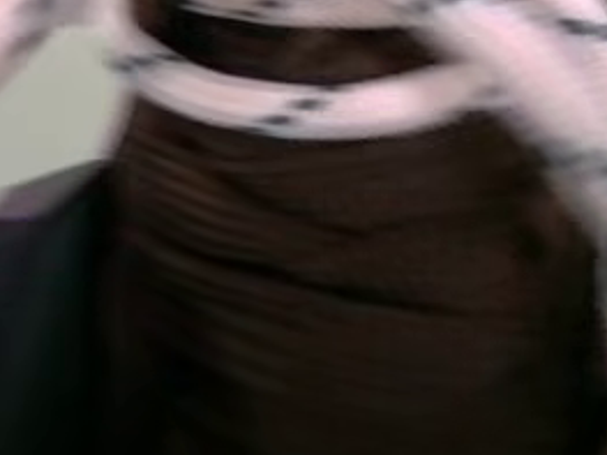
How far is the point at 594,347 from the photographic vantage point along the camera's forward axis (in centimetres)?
9.0

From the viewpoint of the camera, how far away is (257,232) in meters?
0.086

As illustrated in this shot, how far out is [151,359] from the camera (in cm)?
9.2

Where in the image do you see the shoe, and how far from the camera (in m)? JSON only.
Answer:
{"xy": [356, 174], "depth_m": 0.080}

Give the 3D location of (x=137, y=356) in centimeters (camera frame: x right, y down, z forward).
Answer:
(-1.7, 1.3, 9.2)

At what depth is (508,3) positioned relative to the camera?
0.217 ft

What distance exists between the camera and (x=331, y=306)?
8.7 centimetres

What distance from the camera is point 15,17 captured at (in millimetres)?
64

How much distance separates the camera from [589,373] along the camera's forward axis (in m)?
0.090

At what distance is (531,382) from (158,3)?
5.0 centimetres

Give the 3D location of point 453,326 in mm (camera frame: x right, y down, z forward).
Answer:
(14, 9, 87)

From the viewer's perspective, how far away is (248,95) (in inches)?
2.98

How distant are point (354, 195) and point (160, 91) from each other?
0.019m
